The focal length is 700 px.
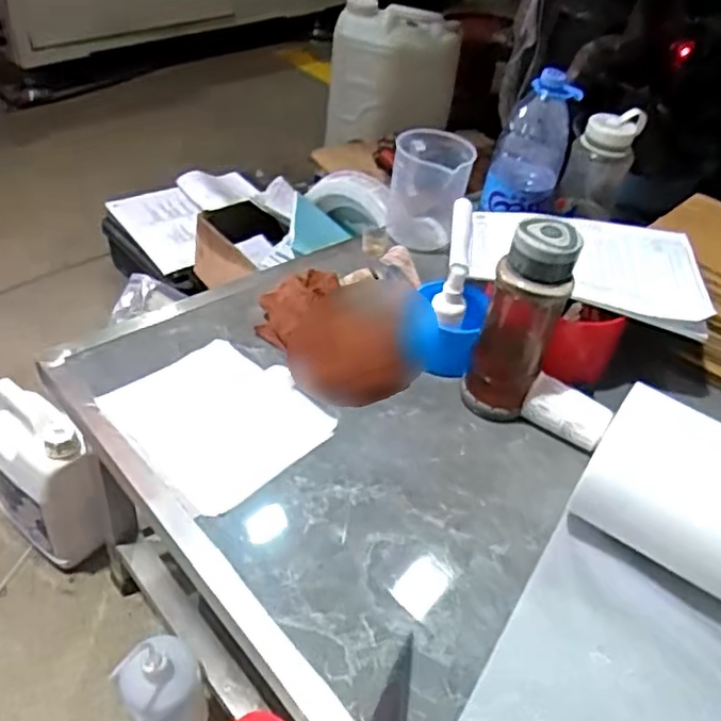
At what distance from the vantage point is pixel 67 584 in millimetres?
1040

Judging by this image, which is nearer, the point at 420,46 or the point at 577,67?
the point at 577,67

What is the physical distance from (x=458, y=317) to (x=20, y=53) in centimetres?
196.1

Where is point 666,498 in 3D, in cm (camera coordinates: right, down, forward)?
(25.7, 11.6, 58.7)

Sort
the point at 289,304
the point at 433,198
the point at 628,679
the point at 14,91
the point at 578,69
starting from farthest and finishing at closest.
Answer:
the point at 14,91 > the point at 578,69 > the point at 433,198 > the point at 289,304 > the point at 628,679

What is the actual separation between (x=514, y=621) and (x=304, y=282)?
476 millimetres

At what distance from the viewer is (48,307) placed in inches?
58.65

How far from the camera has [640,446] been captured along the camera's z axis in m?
0.605

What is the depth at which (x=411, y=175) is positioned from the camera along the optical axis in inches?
39.89

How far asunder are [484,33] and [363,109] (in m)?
0.357

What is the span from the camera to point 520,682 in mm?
566

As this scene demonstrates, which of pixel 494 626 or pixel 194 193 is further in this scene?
pixel 194 193

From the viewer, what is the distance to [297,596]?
60.1 cm

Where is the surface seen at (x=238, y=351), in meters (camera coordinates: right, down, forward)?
(-0.140, -0.010, 0.803)

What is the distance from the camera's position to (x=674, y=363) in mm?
843

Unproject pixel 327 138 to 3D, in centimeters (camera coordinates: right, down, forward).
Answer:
(-9.1, -61.3, 193.6)

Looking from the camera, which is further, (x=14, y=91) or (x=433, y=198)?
(x=14, y=91)

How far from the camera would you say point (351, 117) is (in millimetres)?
1894

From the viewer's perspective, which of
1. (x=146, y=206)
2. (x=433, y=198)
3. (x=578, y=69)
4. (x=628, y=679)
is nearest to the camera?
(x=628, y=679)

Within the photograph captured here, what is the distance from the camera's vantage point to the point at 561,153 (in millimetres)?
941

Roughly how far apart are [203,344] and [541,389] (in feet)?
1.266

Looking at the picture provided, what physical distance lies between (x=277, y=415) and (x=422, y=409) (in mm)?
160

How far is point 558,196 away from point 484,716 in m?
0.690
